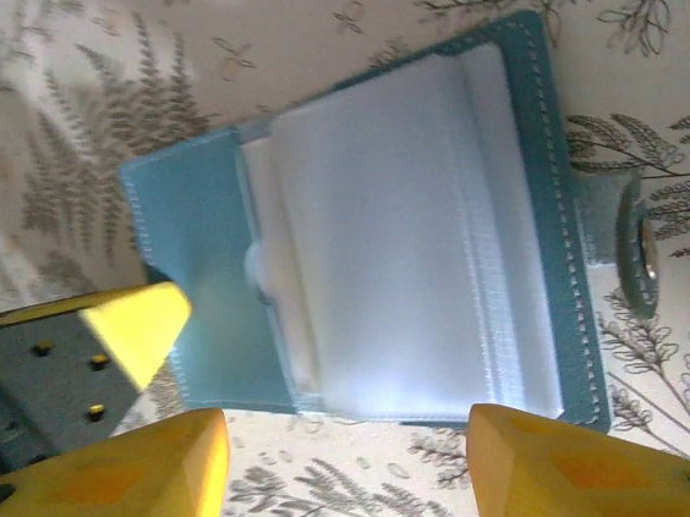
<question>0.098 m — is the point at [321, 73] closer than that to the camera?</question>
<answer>No</answer>
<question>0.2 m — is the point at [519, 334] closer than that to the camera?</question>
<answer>Yes</answer>
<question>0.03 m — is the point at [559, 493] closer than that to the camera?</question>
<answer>No</answer>
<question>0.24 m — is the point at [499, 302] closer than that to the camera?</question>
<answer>Yes</answer>
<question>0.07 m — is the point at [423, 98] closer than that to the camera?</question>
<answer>No</answer>
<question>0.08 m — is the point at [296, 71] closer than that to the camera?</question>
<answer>No</answer>
